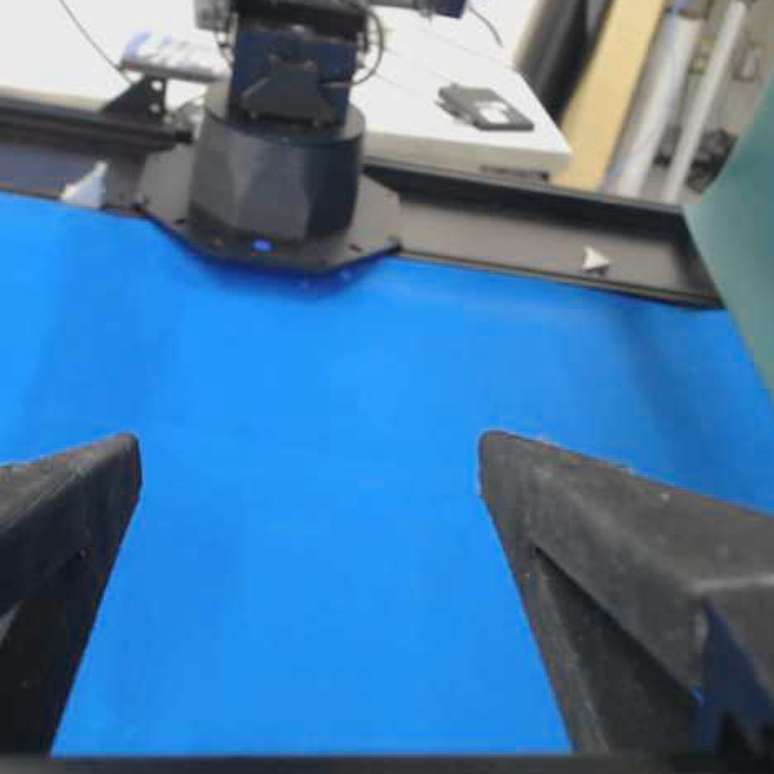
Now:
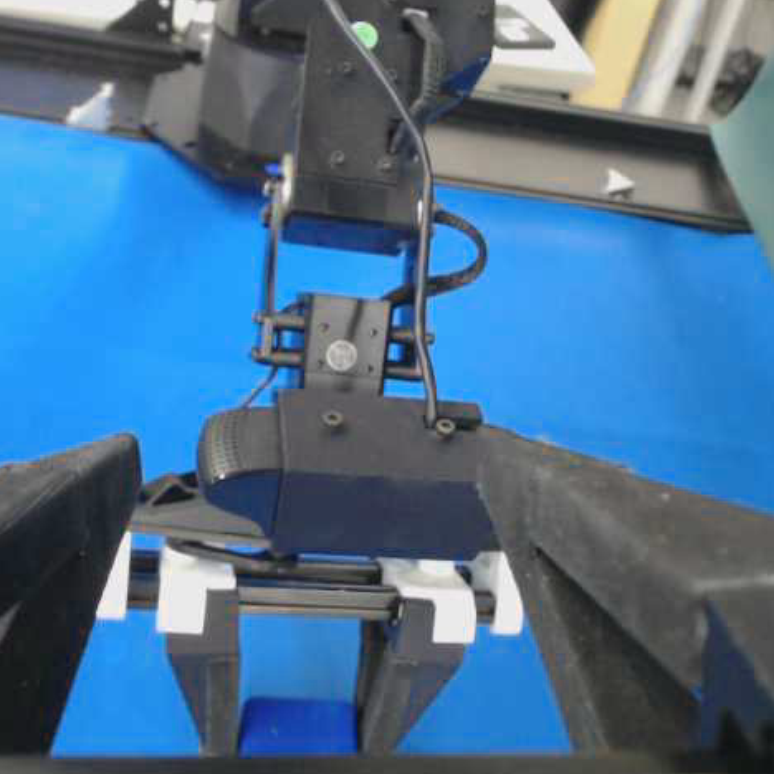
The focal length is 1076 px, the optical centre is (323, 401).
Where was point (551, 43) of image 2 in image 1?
[530, 125]
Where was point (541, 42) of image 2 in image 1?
[521, 124]
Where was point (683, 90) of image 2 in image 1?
[660, 169]
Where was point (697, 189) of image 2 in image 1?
[671, 267]
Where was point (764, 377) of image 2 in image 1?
[738, 450]
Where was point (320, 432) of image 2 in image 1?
moved
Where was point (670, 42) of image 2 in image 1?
[647, 123]
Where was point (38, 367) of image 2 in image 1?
[30, 437]
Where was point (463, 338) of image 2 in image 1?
[445, 410]
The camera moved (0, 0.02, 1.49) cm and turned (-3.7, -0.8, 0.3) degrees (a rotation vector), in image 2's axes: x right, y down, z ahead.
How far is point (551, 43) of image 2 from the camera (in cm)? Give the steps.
In image 1: (530, 125)
Lens distortion: small
Without the rotation = (530, 125) rotated by (3.7, 0.8, -0.3) degrees = (548, 48)
Shift in y = 48 - 43 = 5 px, too small to triangulate
Estimated depth ≈ 110.2 cm
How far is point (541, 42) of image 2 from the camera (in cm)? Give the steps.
In image 1: (521, 124)
Lens distortion: small
Without the rotation = (521, 124) rotated by (3.7, 0.8, -0.3) degrees = (539, 47)
Shift in y = 47 - 42 = 5 px, too small to triangulate
Estimated depth ≈ 109.8 cm
